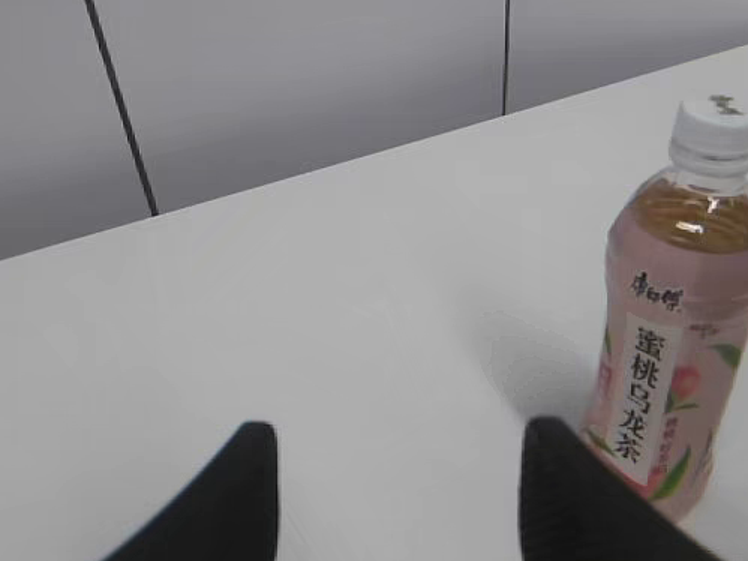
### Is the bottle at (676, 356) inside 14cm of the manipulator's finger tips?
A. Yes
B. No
B.

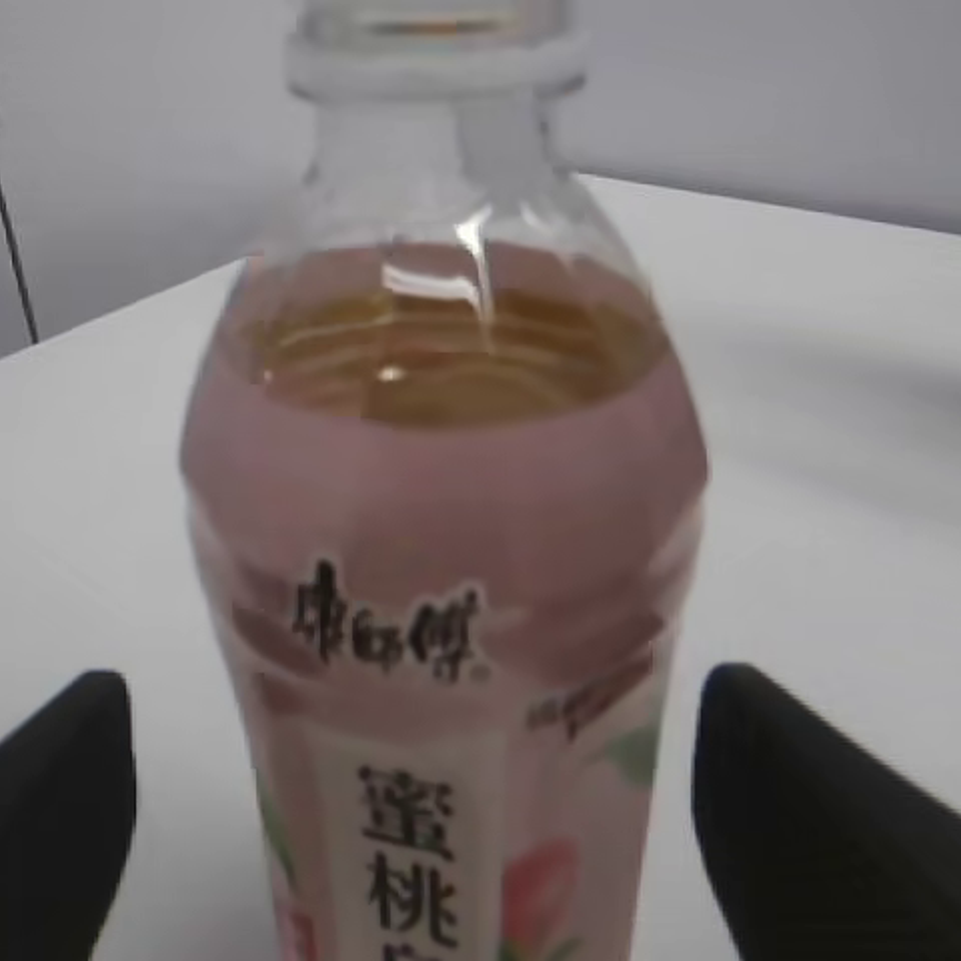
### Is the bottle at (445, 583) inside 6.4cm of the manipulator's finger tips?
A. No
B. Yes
B.

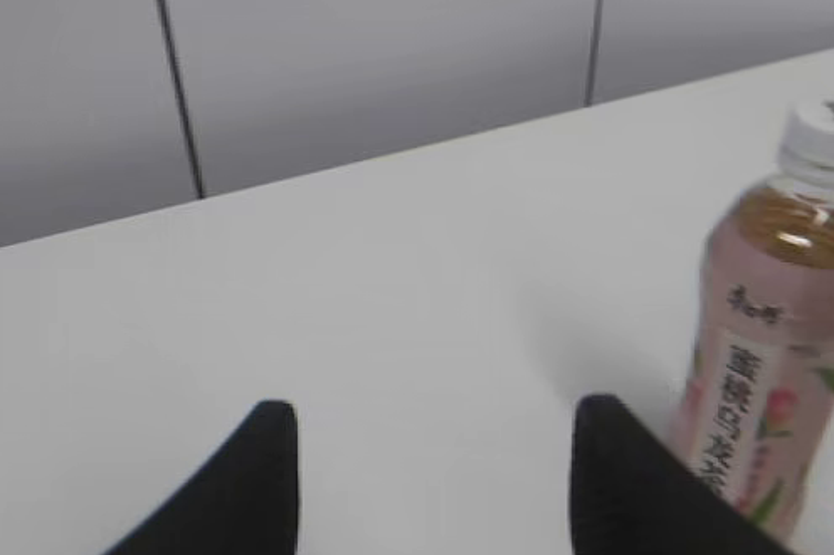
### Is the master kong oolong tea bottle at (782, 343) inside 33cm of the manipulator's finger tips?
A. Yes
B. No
A.

